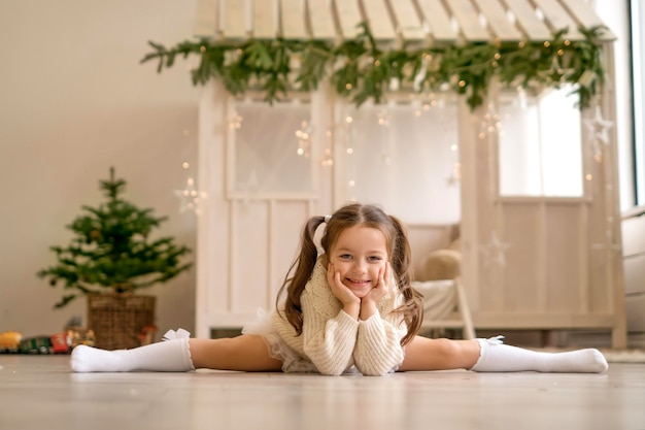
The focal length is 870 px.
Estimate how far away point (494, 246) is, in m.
4.527
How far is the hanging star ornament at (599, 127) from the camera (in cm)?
457.4
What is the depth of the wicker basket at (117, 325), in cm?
460.5
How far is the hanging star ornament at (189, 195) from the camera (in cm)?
493.0
